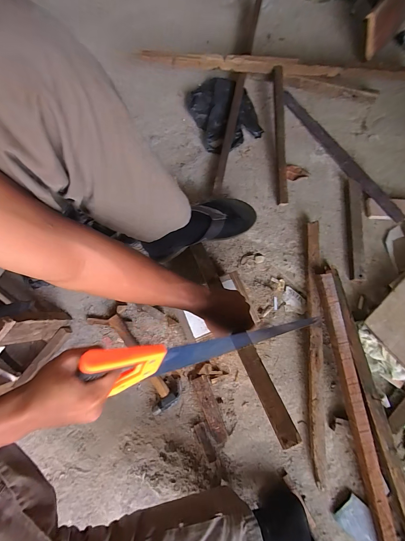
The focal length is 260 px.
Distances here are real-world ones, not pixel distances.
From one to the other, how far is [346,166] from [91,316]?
0.759 m

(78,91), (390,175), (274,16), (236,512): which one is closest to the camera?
(78,91)

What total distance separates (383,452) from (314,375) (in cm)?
20.4

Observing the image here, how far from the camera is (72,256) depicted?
0.253m

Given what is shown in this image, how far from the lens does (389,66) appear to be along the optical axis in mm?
763

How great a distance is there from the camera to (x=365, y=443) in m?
0.561

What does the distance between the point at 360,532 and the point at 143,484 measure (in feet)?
1.561

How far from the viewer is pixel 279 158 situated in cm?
67.6

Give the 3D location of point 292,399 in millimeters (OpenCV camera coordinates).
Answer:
(211, 303, 618)

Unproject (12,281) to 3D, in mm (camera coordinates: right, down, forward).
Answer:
(-474, 26, 647)

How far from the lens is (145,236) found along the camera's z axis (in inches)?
18.24

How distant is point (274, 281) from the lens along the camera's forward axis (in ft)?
2.202

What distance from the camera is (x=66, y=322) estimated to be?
2.004 feet

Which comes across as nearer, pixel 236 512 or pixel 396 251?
pixel 236 512

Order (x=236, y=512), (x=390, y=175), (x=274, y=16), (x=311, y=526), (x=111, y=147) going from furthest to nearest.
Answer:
(x=274, y=16) > (x=390, y=175) > (x=311, y=526) > (x=236, y=512) > (x=111, y=147)

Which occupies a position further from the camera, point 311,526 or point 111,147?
point 311,526

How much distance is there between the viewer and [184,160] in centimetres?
71.0

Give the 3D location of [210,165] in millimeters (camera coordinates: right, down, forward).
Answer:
(20, -275, 690)

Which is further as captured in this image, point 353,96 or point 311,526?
point 353,96

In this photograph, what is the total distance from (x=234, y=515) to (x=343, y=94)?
40.54 inches

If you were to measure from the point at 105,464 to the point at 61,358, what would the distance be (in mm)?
439

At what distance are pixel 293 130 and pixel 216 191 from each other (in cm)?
30.0

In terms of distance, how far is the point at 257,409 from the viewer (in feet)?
2.008
